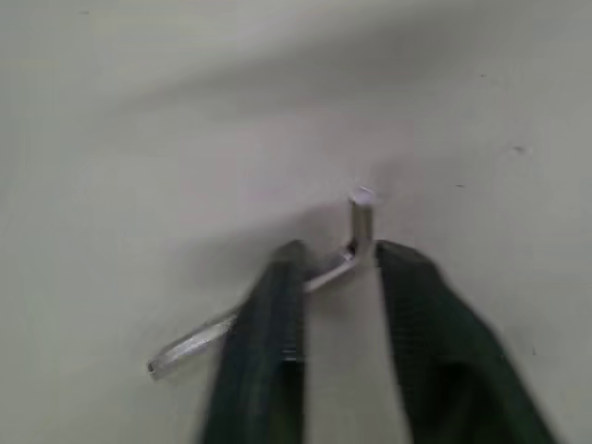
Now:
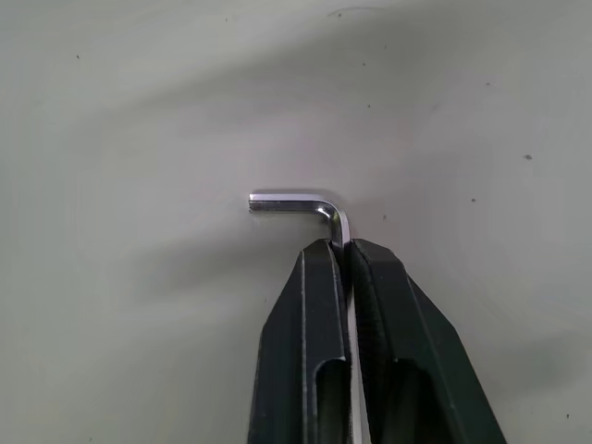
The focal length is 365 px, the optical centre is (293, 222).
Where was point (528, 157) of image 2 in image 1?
[515, 144]
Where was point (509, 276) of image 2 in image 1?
[484, 256]
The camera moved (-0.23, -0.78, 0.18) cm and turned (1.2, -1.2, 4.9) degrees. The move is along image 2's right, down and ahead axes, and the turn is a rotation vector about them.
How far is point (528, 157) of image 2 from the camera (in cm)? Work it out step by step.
Match in image 1: (515, 144)
Lens distortion: small
Without the rotation = (515, 144) rotated by (-1.2, 1.2, -4.9) degrees = (517, 132)
Disparity in y = 132 − 157 = -25 px
Pixels from centre = 132 − 222 = -90 px
Depth = (focal length × move down − pixels from centre × move ahead) / disparity = (365 × (-0.78) − (-90) × 0.18) / (-25) = (-284.7 − (-16.2)) / (-25) = -268.5 / (-25) = 10.7 cm
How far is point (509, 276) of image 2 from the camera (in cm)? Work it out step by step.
Match in image 1: (484, 256)
Lens distortion: small
Without the rotation = (484, 256) rotated by (-1.2, 1.2, -4.9) degrees = (497, 247)
Disparity in y = 247 − 276 = -29 px
Pixels from centre = 247 − 222 = 25 px
Depth = (focal length × move down − pixels from centre × move ahead) / disparity = (365 × (-0.78) − 25 × 0.18) / (-29) = (-284.7 − 4.5) / (-29) = -289.2 / (-29) = 10.0 cm
